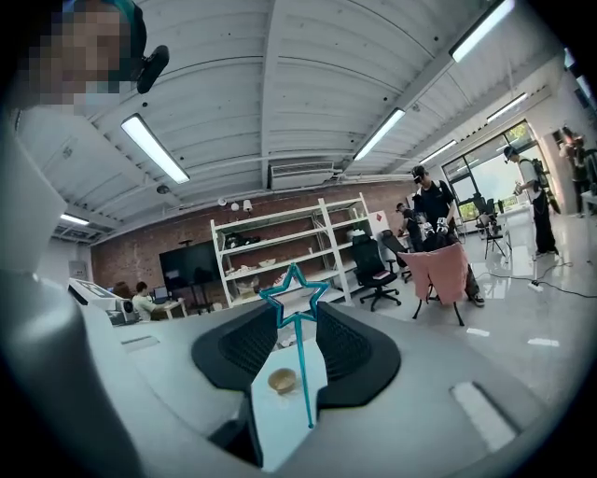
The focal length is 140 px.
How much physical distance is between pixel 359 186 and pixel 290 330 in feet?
12.023

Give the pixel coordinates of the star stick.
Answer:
(304, 365)

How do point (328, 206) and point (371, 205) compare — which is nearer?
point (328, 206)

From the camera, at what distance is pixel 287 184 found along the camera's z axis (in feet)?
9.268

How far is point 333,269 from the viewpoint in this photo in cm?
266.3

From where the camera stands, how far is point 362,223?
2.913m

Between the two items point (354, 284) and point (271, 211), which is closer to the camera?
point (354, 284)

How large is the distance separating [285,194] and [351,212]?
160.2cm

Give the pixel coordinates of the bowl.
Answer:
[283,381]

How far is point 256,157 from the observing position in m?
2.130

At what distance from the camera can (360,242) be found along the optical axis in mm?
2370

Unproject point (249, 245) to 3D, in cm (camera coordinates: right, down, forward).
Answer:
(-77.7, 16.6, 213.4)

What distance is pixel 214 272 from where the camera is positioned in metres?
2.119

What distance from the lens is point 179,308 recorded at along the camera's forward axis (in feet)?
6.920

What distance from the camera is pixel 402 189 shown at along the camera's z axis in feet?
12.905

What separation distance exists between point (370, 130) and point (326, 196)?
1.706m

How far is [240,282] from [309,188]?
2407 millimetres

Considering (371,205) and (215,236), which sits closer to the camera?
(215,236)

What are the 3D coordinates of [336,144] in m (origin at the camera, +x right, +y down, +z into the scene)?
(0.688, -1.669, 2.299)
